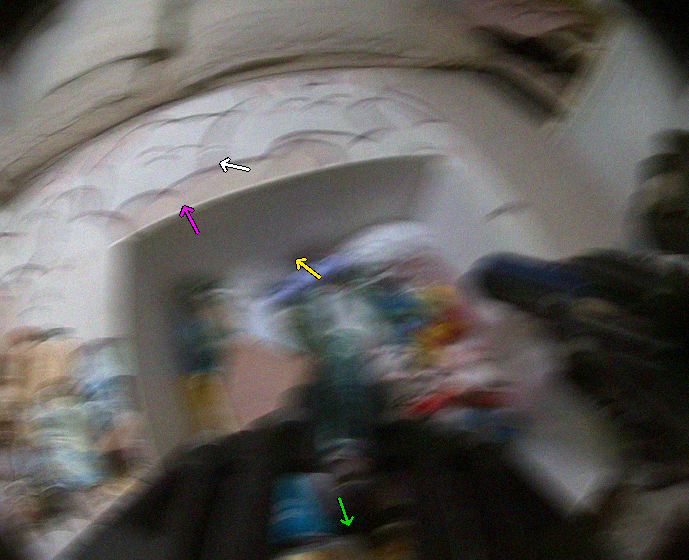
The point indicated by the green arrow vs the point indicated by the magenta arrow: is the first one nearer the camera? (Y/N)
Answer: Y
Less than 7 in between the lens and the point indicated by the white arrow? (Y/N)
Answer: N
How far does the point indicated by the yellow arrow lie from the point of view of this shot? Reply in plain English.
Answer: In camera coordinates, the point indicated by the yellow arrow has a depth of 9.6 in.
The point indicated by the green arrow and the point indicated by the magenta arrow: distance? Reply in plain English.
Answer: The distance from the point indicated by the green arrow to the point indicated by the magenta arrow is 14.8 in.
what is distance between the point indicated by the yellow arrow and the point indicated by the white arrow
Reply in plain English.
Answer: Between the point indicated by the yellow arrow and the point indicated by the white arrow, the distance is 8.8 in.
